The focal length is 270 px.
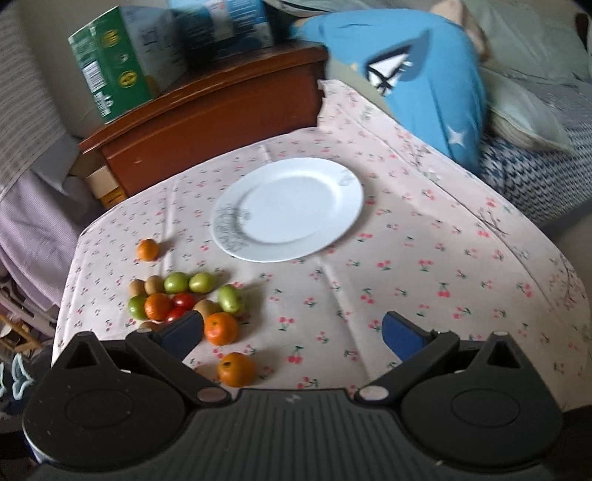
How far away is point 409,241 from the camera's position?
0.284 m

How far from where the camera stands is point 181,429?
0.143 ft

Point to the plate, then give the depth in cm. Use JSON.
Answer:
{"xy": [289, 209], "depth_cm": 36.3}

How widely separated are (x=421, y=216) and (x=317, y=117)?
317 millimetres

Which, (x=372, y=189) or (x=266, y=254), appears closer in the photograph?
(x=266, y=254)

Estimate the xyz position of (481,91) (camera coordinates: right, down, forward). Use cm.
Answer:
(19.1, -15.8, 19.5)

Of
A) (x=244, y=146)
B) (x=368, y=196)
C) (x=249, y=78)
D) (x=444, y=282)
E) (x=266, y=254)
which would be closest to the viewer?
(x=444, y=282)

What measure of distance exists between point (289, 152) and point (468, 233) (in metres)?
0.327

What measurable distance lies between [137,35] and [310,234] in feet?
1.483

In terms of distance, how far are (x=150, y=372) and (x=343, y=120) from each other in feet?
1.501

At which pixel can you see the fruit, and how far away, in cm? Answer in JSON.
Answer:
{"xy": [185, 300], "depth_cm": 28.7}

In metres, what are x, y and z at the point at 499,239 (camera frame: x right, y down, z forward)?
(0.211, -0.009, 0.222)

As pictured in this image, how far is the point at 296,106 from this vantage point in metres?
0.476

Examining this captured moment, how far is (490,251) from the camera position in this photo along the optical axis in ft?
0.765

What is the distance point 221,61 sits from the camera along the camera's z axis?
515mm

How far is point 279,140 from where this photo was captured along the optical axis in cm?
49.6

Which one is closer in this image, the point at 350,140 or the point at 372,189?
the point at 372,189

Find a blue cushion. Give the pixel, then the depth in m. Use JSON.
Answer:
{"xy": [418, 78], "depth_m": 0.219}

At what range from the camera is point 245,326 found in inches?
10.43

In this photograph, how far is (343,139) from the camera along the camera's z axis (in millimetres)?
446
